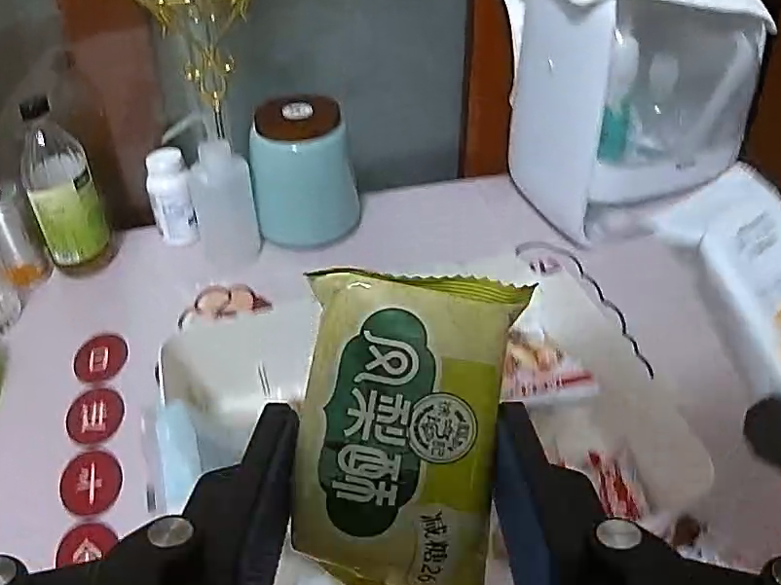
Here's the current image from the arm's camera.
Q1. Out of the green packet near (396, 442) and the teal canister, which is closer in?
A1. The green packet

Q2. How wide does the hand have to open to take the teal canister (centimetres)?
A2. 9.7 centimetres

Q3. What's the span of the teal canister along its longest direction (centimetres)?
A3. 15.6 centimetres

